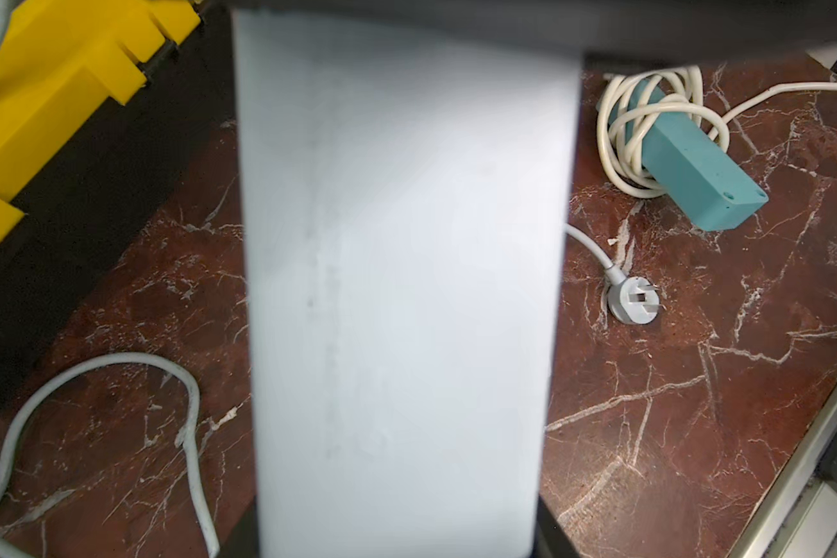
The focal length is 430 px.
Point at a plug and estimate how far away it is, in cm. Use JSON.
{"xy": [632, 295], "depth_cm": 35.7}
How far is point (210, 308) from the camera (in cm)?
35.2
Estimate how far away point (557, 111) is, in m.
0.06
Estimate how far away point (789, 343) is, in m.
0.37
